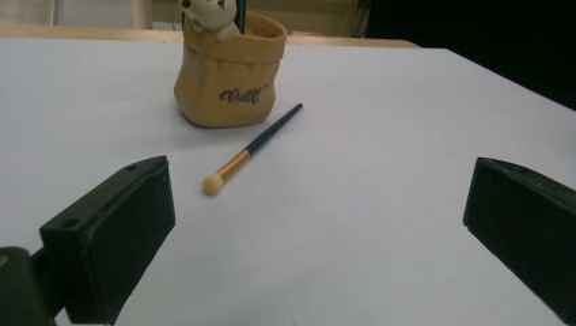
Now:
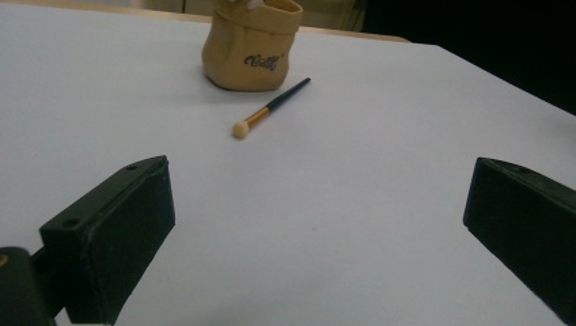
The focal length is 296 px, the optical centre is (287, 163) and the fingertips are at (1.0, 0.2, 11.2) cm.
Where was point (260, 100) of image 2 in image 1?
[243, 138]
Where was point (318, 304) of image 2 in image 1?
out of view
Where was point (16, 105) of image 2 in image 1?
out of view
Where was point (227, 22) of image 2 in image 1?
[197, 54]
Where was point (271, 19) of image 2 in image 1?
[247, 49]
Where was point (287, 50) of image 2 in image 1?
[271, 80]
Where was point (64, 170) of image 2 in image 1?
out of view
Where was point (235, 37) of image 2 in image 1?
[207, 71]
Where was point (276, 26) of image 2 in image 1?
[254, 56]
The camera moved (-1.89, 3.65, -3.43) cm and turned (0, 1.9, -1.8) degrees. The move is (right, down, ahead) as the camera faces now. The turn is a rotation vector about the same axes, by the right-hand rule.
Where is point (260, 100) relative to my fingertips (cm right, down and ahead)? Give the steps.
Match in image 1: (243, 138)
Lens distortion: small
Without the rotation = (243, 138) rotated by (0, -1.9, 1.8) degrees = (234, 136)
Parallax in y = 136 - 100 = 36 px
Pixels from centre = 136 - 163 = -27 px
Depth = (focal length * move down - pixels from centre * move ahead) / parallax = (296 * 3.65 - (-27) * (-3.43)) / 36 = (1080.4 - 92.61) / 36 = 987.79 / 36 = 27.4 cm
Right of the camera = (x - centre x) * depth / focal length = (260 - 287) * 27.4 / 296 = -2.5 cm
Down from the camera = (y - centre y) * depth / focal length = (100 - 163) * 27.4 / 296 = -5.8 cm
Offset = (right, down, depth) - fingertips = (-2.5, -5.8, 27.4) - (1.0, 0.2, 11.2) = (-3.5, -6.0, 16.2) cm
Between the fingers? no
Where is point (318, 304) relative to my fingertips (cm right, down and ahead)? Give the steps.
Match in image 1: out of view, so can't triangulate
Depth: about 14.0 cm
Right of the camera = (x - centre x) * depth / focal length = (318 - 287) * 14.0 / 296 = 1.5 cm
Down from the camera = (y - centre y) * depth / focal length = (304 - 163) * 14.0 / 296 = 6.7 cm
Offset = (right, down, depth) - fingertips = (1.5, 6.7, 14.0) - (1.0, 0.2, 11.2) = (0.5, 6.5, 2.8) cm
Between the fingers? no
